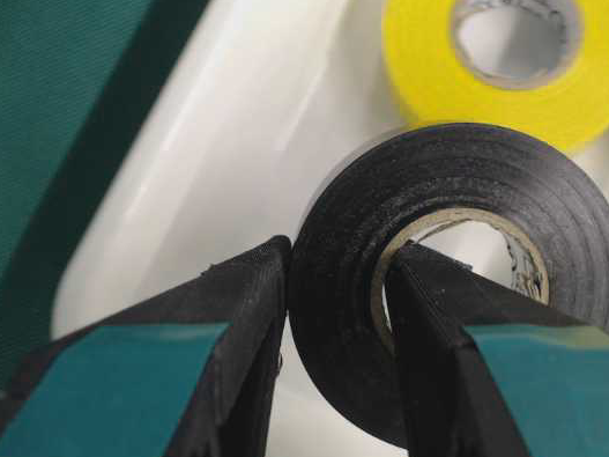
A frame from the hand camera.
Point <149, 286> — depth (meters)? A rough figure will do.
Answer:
Around 0.20 m.
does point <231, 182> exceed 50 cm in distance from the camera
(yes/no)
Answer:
No.
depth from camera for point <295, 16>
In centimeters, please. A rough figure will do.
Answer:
Around 21 cm.
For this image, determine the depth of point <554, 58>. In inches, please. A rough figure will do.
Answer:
Around 8 in.
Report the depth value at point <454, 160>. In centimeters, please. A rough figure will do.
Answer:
Around 14 cm.
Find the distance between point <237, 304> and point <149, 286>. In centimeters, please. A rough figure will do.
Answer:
Around 9 cm.
